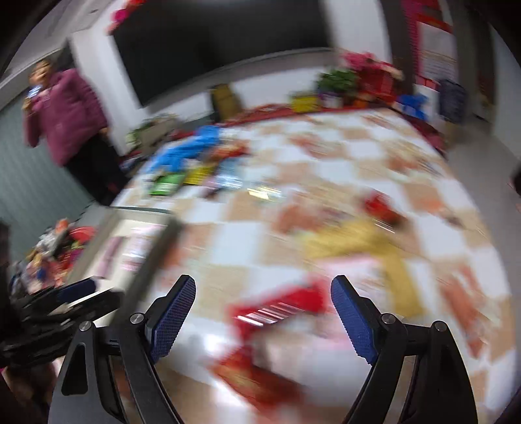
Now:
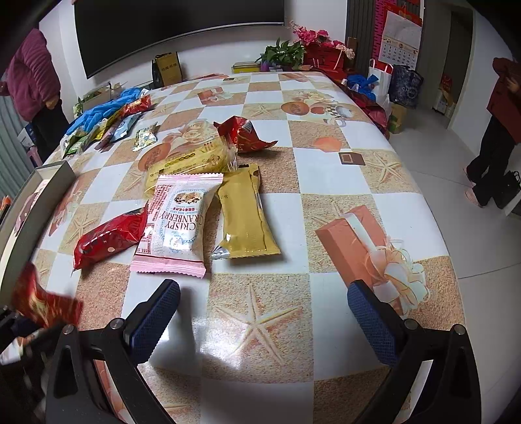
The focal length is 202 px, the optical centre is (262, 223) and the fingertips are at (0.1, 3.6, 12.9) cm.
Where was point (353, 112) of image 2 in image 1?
[442, 166]
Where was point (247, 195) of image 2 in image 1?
[404, 271]
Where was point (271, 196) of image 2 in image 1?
[412, 267]
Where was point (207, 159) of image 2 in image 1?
[371, 240]
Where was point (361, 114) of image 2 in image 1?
[448, 169]
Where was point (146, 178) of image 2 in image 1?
[307, 250]
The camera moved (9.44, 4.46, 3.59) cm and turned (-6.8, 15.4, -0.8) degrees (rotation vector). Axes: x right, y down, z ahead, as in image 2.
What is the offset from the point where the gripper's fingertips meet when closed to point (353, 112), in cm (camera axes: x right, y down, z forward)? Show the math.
Match in image 1: (442, 166)
Lens distortion: too large to triangulate
Depth ≈ 24.0 cm
Right of the camera ≈ 13.2 cm
Down from the camera ≈ -16.2 cm
From the fingertips = (right, down, depth) - fingertips = (13.2, -16.2, 24.0) - (0.1, 3.6, 12.9) = (13.1, -19.8, 11.1) cm
Between the fingers? no
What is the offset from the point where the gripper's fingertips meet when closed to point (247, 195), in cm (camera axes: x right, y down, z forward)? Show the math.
Match in image 1: (404, 271)
Lens distortion: too large to triangulate
Depth ≈ 13.6 cm
Right of the camera = (x - centre x) · depth / focal length = (247 - 262) · 13.6 / 202 = -1.0 cm
Down from the camera = (y - centre y) · depth / focal length = (195 - 223) · 13.6 / 202 = -1.9 cm
From the fingertips = (right, down, depth) - fingertips = (-1.0, -1.9, 13.6) - (0.1, 3.6, 12.9) = (-1.1, -5.5, 0.7) cm
Between the fingers? no
